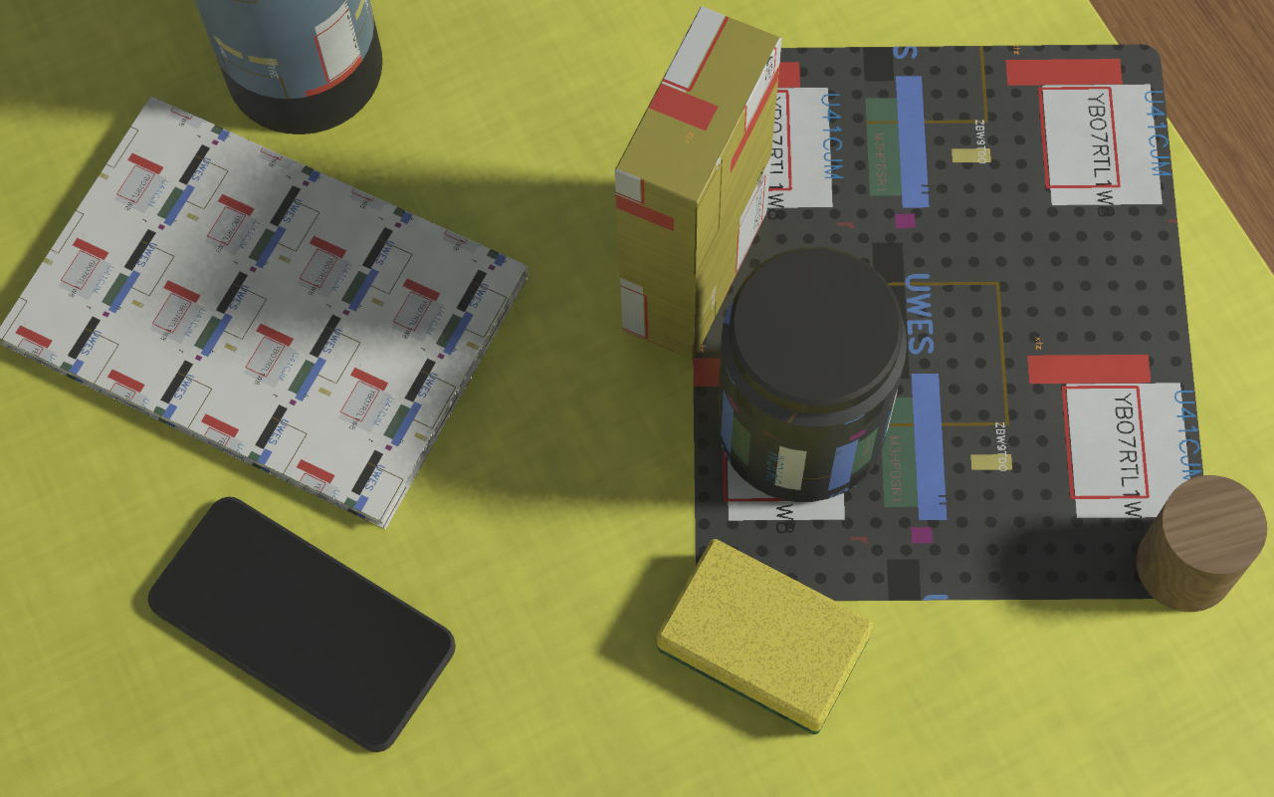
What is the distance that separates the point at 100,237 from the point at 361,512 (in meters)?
0.212

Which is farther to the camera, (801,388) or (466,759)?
(466,759)

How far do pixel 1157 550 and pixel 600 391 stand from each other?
295 mm

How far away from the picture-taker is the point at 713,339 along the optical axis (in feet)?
3.850

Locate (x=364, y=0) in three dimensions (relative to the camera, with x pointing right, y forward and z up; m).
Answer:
(-0.143, 1.168, 0.209)

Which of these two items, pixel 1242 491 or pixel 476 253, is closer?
pixel 1242 491

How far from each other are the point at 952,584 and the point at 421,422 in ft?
0.929

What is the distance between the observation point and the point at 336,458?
1.138 m

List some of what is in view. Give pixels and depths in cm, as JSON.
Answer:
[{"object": "book", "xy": [266, 310], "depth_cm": 117.0}, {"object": "jar", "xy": [809, 374], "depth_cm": 102.1}]

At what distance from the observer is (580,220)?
3.939ft

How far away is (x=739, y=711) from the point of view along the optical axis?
3.608 ft

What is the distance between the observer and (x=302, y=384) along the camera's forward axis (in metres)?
1.154

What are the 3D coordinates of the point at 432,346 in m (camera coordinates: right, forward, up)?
(-0.107, 1.161, 0.027)

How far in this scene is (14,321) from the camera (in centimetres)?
117.0

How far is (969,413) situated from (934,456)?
3.1 centimetres

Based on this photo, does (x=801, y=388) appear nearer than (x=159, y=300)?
Yes

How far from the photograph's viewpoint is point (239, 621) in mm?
1112

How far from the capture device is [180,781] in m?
1.091
